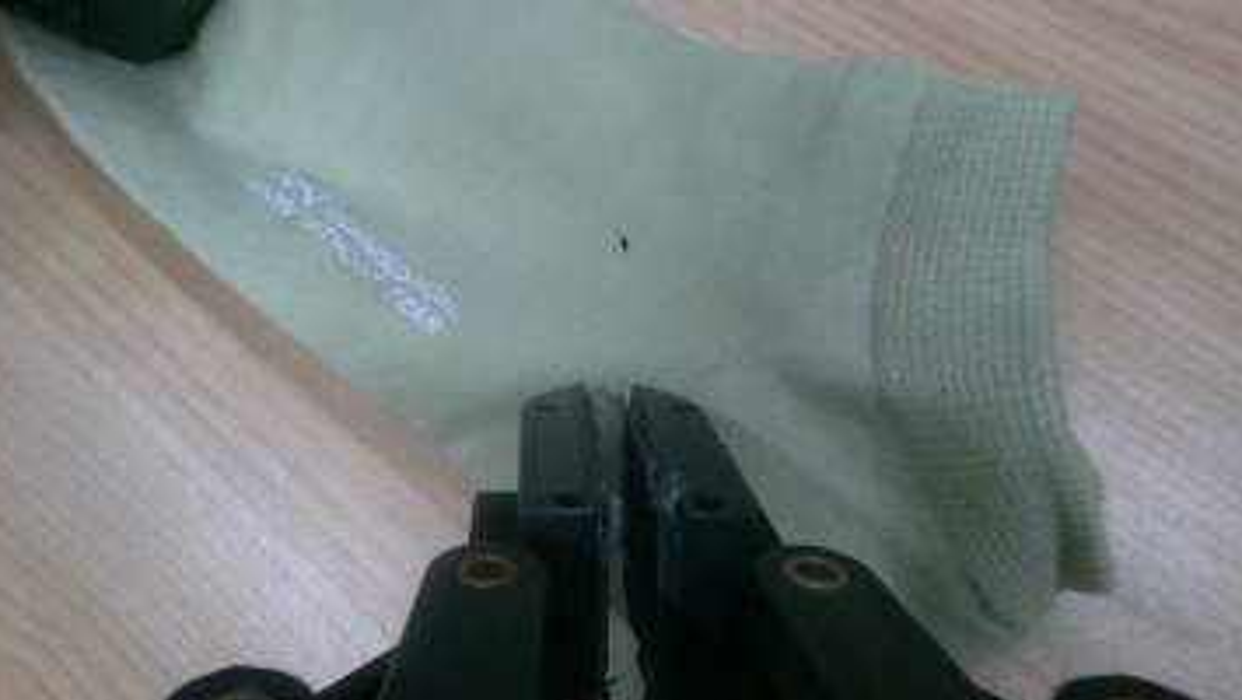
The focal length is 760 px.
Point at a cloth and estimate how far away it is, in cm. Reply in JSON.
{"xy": [530, 201], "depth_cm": 11.4}
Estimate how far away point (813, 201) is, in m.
0.10
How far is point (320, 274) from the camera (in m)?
0.11
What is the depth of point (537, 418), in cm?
9.3
